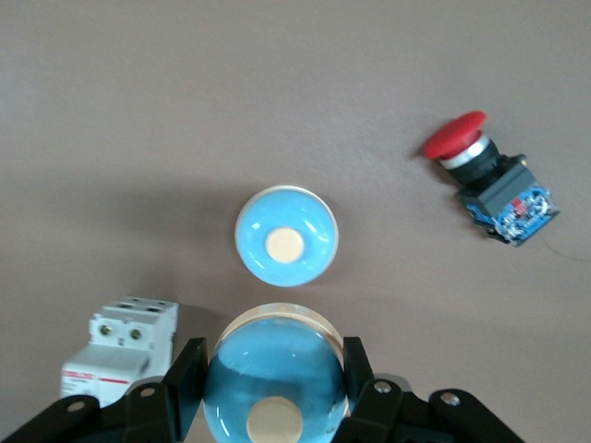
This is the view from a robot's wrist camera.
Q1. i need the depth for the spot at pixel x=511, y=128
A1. 0.226 m.

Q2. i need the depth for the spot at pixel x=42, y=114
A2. 0.224 m.

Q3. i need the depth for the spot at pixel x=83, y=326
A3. 0.241 m.

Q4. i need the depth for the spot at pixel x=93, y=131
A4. 0.225 m.

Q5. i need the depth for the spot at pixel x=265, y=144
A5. 0.227 m.

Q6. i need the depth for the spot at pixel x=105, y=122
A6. 0.225 m.

